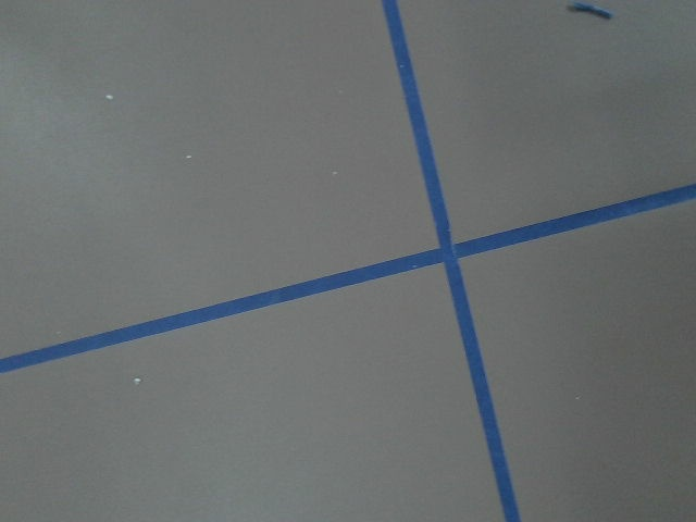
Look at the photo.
What's the z-distance of the surface at (567,410) from the camera? Tell me briefly.
36.1 cm or so.
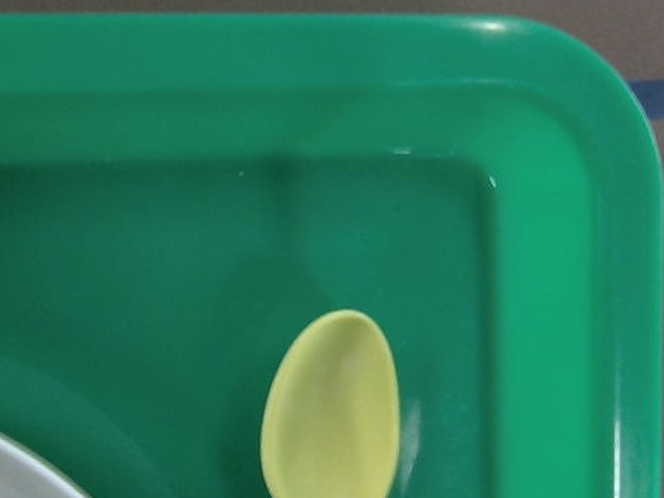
What's the z-distance of the surface at (392,276) from the camera? Tell me briefly.
16.4 cm or so.
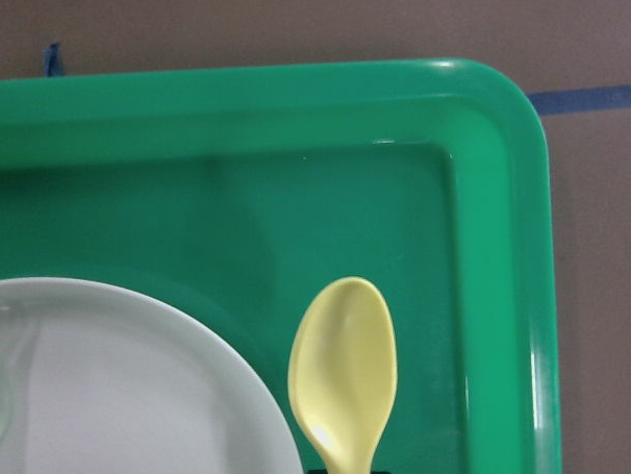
What's the z-distance of the surface at (534,90) from the camera? Tell me briefly.
21.1 cm or so.
